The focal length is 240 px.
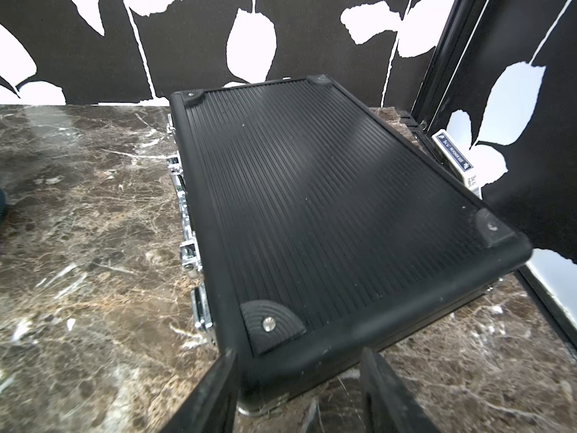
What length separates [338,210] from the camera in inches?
6.65

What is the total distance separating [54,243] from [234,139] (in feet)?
0.59

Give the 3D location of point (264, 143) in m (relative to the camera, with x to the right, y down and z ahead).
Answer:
(-0.021, -0.062, 0.222)

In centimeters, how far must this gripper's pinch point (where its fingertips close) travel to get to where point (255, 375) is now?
2.4

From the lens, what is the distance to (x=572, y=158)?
237 millimetres

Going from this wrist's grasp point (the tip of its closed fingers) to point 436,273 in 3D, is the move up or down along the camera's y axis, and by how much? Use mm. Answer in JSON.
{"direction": "up", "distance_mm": 22}

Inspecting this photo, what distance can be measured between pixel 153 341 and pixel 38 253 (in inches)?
5.42

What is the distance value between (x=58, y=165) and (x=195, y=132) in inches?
7.54

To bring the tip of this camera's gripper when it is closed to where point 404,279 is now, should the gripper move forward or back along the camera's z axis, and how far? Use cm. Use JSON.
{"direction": "forward", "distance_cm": 4.1}

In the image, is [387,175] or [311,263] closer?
[311,263]

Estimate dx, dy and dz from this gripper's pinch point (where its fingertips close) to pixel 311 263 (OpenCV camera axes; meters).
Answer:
(0.010, -0.027, 0.047)

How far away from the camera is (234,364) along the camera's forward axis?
88mm

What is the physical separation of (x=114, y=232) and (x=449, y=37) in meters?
0.51

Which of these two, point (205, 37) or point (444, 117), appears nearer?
point (205, 37)

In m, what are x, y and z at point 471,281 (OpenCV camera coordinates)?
(0.108, 0.036, 0.138)

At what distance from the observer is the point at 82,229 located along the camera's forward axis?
233 millimetres

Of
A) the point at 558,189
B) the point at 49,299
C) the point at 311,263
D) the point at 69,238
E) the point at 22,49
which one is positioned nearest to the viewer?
the point at 311,263

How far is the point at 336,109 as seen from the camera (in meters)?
0.27

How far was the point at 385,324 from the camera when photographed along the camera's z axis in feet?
0.40

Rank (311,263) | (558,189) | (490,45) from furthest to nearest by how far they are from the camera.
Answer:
(490,45)
(558,189)
(311,263)

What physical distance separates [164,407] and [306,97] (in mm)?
289

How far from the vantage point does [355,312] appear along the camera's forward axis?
121 mm

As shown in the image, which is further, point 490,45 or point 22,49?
point 22,49

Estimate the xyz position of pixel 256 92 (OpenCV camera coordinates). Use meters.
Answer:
(-0.037, -0.135, 0.288)

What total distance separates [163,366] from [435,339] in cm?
19.3

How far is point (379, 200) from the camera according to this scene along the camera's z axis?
0.18 meters

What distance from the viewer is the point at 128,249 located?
21.9cm
